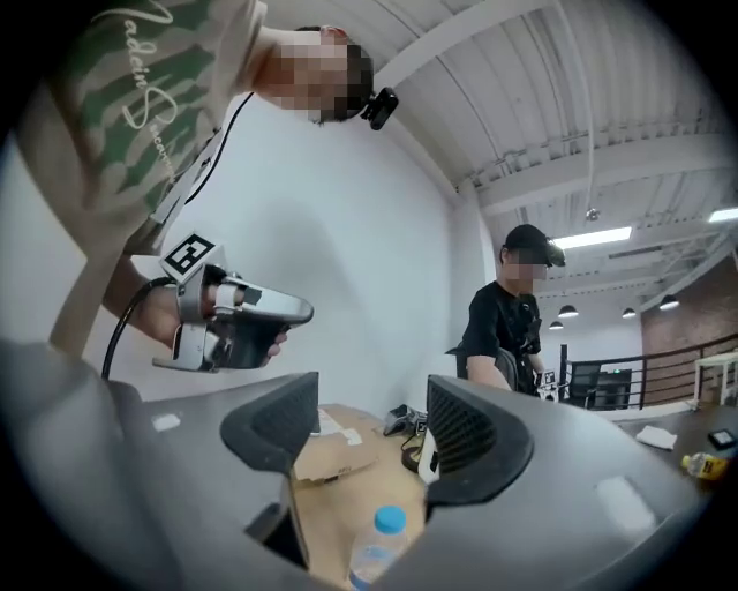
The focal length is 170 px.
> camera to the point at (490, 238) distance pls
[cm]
About 169.8 cm.
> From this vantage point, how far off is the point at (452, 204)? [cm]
About 157.0 cm.
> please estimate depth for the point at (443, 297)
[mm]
About 1194 mm.
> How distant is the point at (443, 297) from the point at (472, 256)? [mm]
About 489 mm.
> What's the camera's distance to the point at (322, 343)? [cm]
About 56.9 cm.
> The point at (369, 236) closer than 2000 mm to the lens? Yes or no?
Yes.
